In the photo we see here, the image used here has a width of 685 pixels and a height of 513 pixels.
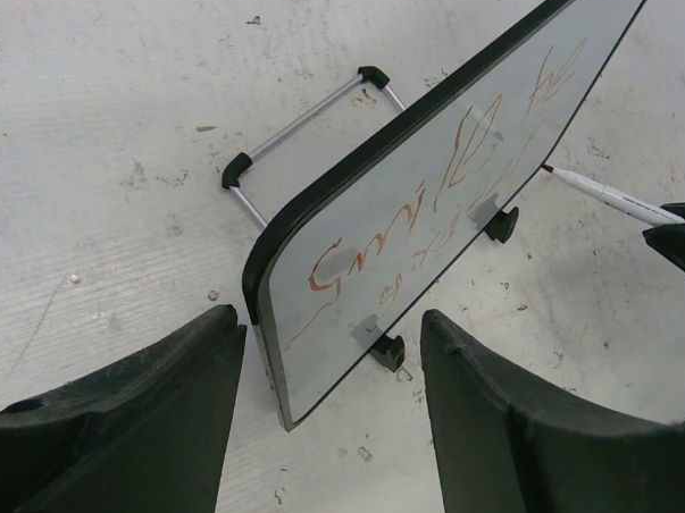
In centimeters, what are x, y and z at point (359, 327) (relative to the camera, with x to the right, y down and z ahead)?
(0.9, 3.7, 25.4)

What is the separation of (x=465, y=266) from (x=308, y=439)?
0.574 feet

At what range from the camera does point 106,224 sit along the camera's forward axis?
0.949ft

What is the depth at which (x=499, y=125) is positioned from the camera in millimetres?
208

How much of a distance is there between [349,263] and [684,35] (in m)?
0.602

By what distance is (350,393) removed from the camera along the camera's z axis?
0.329 meters

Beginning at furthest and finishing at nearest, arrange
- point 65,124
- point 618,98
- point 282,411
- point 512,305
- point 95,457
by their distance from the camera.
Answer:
point 618,98
point 512,305
point 65,124
point 282,411
point 95,457

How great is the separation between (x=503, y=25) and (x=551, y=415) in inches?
18.07

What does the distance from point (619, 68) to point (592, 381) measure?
0.321 meters

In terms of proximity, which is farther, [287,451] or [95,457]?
[287,451]

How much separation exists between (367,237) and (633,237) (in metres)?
0.398

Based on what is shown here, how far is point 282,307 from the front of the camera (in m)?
0.150

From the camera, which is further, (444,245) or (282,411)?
(444,245)

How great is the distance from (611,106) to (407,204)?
41.2cm

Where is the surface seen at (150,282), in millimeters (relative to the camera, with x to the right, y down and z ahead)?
(-114, 15, 293)

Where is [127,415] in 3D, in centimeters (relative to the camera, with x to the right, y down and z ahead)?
(-3.2, 2.4, 7.4)

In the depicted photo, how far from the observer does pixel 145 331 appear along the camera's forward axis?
0.287 meters

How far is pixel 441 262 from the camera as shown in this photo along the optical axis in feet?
1.056

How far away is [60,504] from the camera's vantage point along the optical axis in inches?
2.36

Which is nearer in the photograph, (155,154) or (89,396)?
(89,396)

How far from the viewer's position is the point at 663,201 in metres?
0.490

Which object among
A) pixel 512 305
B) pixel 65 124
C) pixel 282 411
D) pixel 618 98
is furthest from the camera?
pixel 618 98

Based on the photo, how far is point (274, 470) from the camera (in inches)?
11.86
